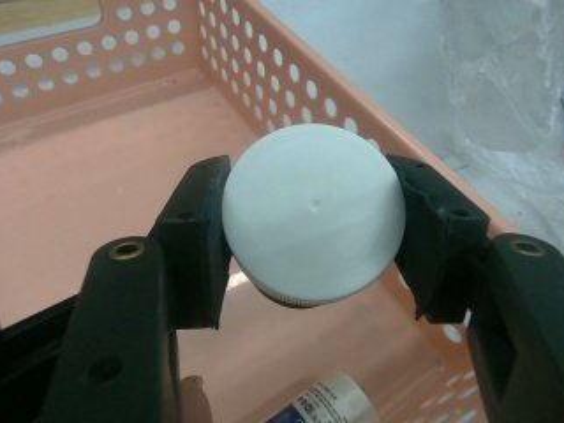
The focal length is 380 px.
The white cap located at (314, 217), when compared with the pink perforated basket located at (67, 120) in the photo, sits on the right.
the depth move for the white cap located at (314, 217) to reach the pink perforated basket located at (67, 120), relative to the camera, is farther
